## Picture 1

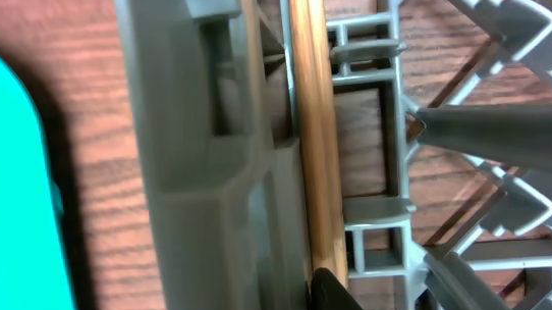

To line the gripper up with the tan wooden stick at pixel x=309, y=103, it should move 1.0 cm to the right and 4.6 cm up.
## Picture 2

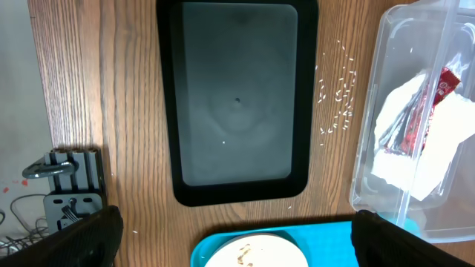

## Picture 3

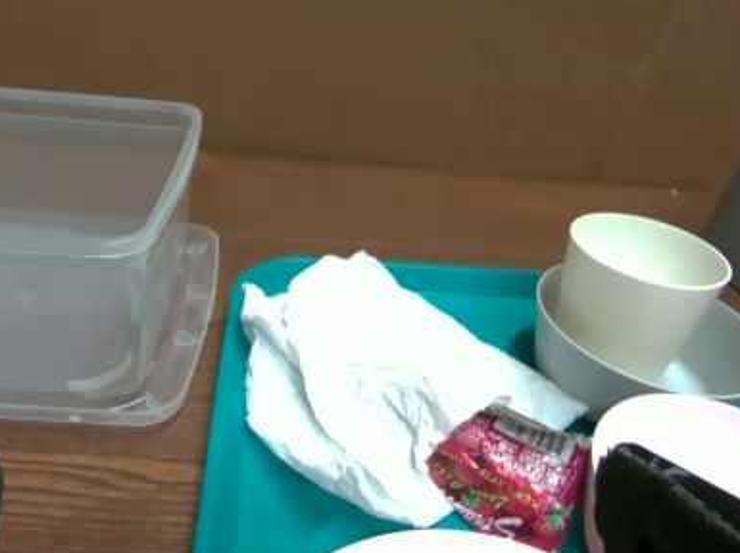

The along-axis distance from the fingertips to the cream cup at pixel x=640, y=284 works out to 18.5 cm.
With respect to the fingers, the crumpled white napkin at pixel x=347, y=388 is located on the right.
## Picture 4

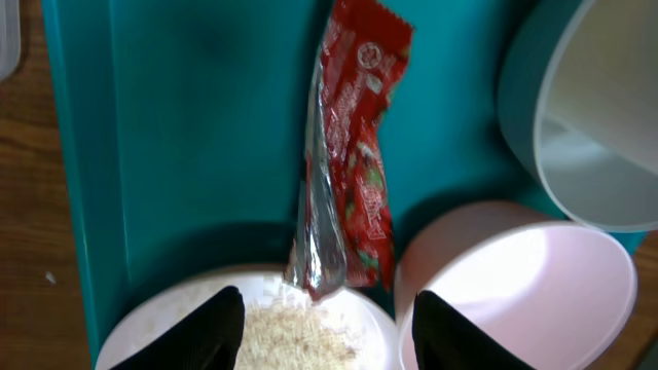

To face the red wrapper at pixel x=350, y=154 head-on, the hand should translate 0.9 cm to the right and 2.3 cm up.
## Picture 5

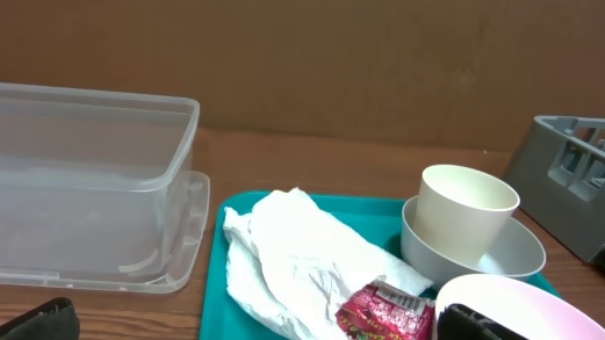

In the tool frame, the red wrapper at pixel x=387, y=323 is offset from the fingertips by 8.9 cm to the right, 13.0 cm down and 12.3 cm forward.
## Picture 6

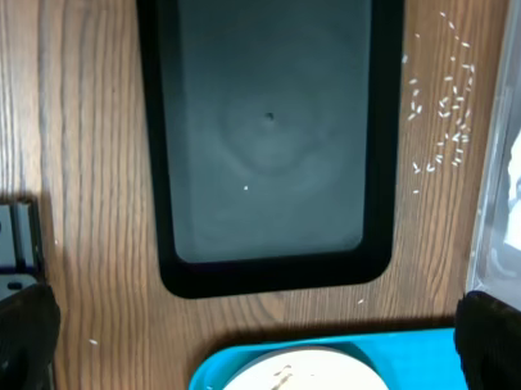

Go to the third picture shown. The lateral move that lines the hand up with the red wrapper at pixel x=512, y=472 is 8.9 cm to the right.
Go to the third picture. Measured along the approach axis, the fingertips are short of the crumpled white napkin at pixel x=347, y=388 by 17.4 cm.
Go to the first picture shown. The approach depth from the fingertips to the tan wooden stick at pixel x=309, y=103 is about 2.9 cm.
